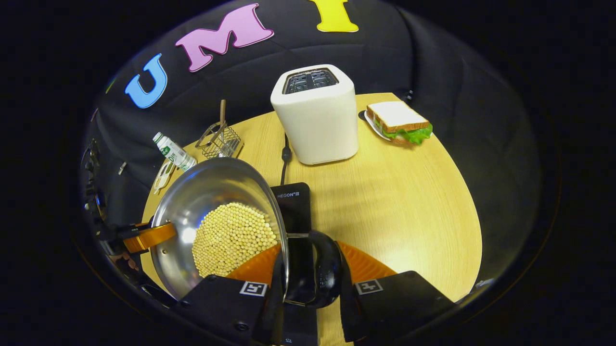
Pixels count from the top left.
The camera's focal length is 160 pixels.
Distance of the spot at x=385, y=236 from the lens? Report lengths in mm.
196 millimetres
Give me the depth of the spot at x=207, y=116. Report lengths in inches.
22.7 inches
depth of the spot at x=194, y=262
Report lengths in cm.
17.0 centimetres
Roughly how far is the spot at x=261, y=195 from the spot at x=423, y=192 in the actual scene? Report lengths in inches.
10.1 inches
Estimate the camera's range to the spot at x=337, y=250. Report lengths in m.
0.116 metres
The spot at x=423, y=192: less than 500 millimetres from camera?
yes
